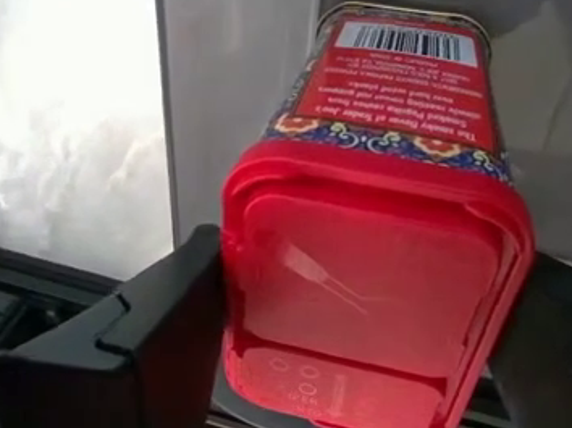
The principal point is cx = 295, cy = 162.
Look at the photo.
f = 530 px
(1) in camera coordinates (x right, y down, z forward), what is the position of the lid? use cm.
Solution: (-0.9, 2.2, 8.6)
